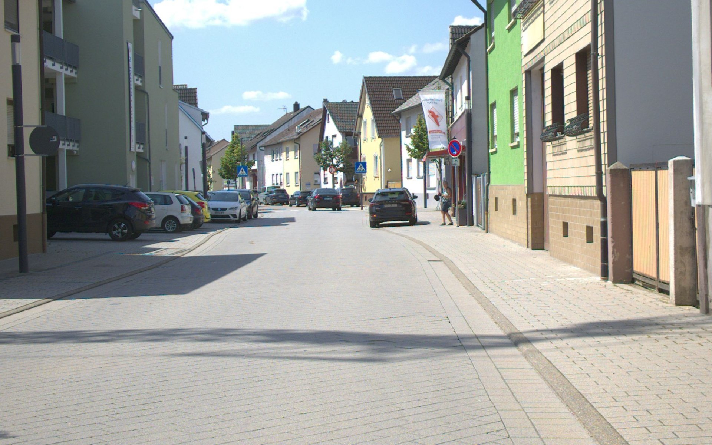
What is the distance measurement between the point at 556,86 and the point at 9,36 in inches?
472

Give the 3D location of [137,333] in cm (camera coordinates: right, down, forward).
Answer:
(-223, 118, 1315)

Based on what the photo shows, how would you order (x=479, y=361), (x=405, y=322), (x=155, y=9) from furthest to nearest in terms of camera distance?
(x=155, y=9) > (x=405, y=322) > (x=479, y=361)

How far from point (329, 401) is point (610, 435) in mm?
2132

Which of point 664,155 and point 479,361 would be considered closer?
point 479,361

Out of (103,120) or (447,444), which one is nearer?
(447,444)

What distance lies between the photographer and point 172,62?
62990 millimetres

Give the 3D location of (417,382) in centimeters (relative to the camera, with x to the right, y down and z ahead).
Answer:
(49, 124, 968)

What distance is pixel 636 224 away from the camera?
17.9m

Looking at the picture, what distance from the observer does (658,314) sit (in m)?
13.8

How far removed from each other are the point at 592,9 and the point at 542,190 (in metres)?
8.20

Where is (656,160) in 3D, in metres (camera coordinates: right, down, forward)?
(4.32, -0.82, 18.15)

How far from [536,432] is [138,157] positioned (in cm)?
4746

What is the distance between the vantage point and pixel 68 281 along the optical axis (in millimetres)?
21656

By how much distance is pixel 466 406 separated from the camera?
857 centimetres

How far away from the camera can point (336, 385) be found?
959cm

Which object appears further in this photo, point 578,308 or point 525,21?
point 525,21

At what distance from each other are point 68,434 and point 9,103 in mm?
21206

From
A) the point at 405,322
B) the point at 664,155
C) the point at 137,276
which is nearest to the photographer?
the point at 405,322

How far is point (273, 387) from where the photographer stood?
9.43 m

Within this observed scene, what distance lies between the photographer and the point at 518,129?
32.4 meters

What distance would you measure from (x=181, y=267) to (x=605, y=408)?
1780 centimetres

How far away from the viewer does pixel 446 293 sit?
17806 millimetres
